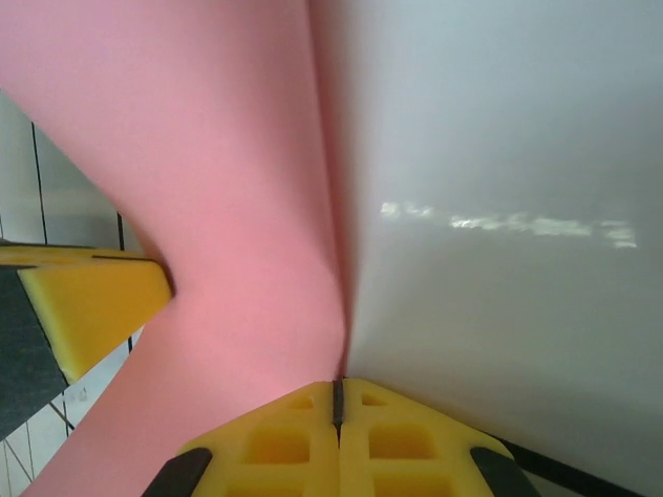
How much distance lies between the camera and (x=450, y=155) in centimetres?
7.3

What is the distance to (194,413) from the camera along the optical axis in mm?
132

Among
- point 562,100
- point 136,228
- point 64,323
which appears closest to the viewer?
point 562,100

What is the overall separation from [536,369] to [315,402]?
4.0 centimetres

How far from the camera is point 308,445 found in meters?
0.067

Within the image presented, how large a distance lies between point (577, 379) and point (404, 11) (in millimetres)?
69

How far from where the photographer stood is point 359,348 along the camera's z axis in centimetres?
9.2

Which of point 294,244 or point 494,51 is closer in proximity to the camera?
point 494,51

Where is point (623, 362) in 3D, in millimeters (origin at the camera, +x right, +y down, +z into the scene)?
(43, 17, 60)

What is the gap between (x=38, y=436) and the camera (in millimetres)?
305

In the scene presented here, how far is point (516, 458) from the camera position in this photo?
0.072 m

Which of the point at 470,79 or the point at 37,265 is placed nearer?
the point at 470,79

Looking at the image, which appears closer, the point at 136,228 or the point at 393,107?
the point at 393,107

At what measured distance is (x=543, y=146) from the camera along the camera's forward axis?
0.207 ft

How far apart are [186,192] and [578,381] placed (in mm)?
100

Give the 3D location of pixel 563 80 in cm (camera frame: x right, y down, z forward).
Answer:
(3.4, -2.5, 6.0)

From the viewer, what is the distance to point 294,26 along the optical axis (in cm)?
8.4

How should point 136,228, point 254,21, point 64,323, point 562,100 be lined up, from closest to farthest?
point 562,100
point 254,21
point 64,323
point 136,228

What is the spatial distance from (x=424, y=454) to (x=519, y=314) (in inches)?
1.13

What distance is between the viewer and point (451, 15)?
2.74 inches

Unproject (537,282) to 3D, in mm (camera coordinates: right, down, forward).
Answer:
(33, 5, 66)
